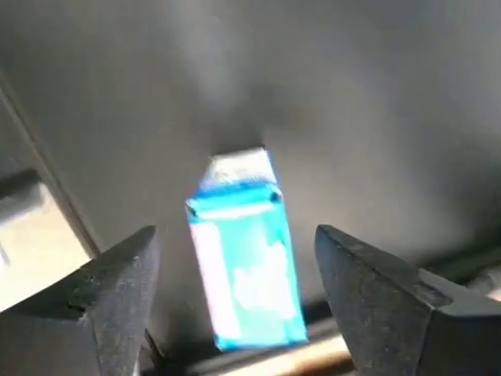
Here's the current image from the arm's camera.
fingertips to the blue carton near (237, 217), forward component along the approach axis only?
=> 0.03 meters
